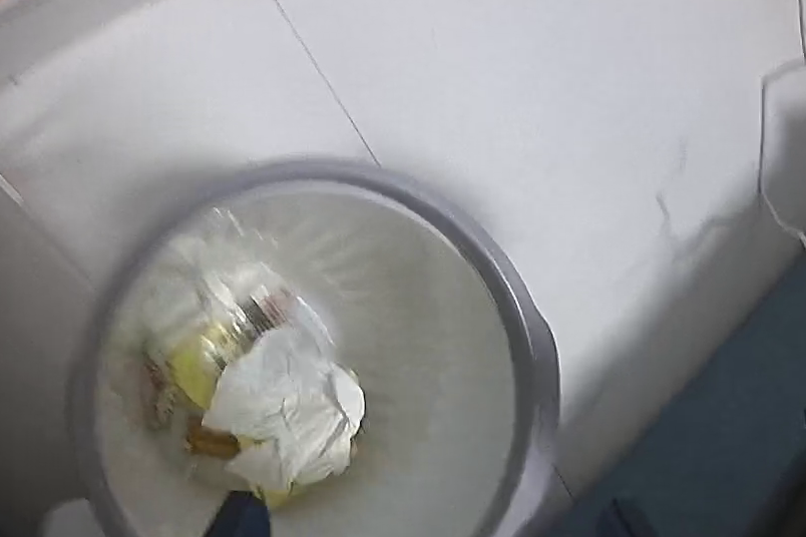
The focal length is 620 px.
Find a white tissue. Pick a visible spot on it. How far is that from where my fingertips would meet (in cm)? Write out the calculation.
Where the fingertips would meet: at (426, 517), depth ≈ 13.1 cm
White tissue: at (288, 398), depth ≈ 42.8 cm
Ahead = object depth − fingertip depth = 42.8 − 13.1 = 29.7 cm
Right of the fingertips ≈ -9.8 cm
Down from the fingertips ≈ -0.6 cm
Total distance = √(ahead² + right² + down²) = √(29.7² + (-9.8)² + (-0.6)²) = 31.3 cm
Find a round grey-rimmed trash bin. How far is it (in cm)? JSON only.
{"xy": [427, 312], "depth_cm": 33.5}
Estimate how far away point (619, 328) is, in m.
0.602
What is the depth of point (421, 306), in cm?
33.5
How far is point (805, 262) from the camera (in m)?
0.656
